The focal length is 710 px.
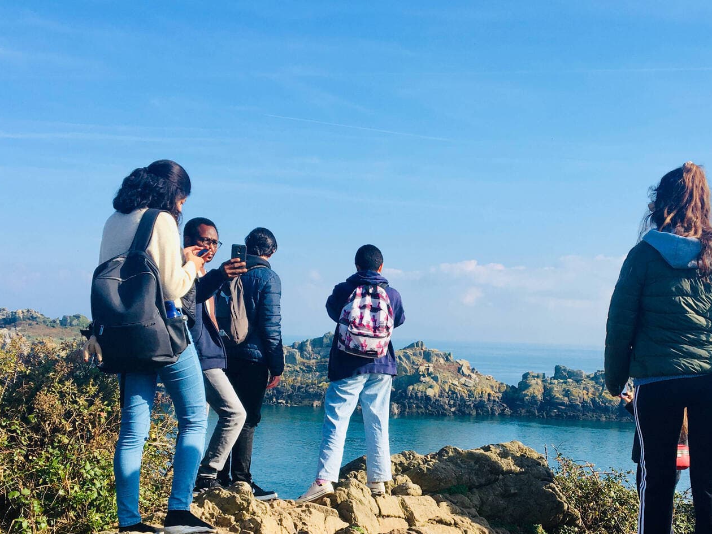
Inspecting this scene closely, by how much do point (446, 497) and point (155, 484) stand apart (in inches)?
92.5

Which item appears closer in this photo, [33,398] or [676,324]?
[676,324]

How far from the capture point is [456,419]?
92.0 feet

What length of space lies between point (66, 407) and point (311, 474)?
24.0ft

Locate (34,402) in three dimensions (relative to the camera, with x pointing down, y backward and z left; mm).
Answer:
(1036, -5685, 2440)

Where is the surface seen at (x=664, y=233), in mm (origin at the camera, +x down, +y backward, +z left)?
(-189, -3845, -1722)

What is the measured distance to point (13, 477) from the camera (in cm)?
533

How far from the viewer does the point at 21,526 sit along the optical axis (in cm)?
519

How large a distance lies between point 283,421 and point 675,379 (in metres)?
19.7

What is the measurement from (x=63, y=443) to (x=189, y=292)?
195cm

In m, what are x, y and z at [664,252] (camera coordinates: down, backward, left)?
(-0.08, -3.79, -1.69)

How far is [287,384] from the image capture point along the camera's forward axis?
2892 cm

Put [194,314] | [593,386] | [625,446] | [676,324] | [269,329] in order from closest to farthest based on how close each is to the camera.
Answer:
[676,324] < [194,314] < [269,329] < [625,446] < [593,386]

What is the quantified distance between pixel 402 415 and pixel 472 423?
271cm

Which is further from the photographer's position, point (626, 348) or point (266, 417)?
point (266, 417)

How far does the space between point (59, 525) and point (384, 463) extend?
2401 millimetres

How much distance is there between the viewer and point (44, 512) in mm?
5294

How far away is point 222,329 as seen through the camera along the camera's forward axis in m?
5.55

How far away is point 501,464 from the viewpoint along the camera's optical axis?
6311mm

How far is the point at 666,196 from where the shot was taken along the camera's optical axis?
4.01m

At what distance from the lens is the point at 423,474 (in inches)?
243

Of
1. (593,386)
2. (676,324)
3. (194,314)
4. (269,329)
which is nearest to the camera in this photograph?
(676,324)

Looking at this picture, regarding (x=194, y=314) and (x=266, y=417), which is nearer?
(x=194, y=314)
